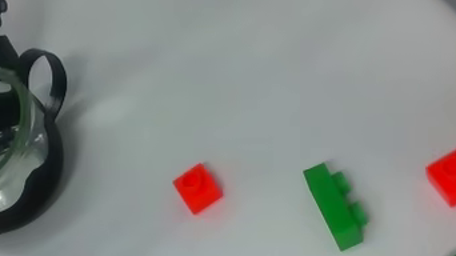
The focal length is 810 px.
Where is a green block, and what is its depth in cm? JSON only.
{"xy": [347, 220], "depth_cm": 30.8}
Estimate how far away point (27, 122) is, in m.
0.348
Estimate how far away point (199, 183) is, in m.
0.346
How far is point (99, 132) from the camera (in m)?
0.397
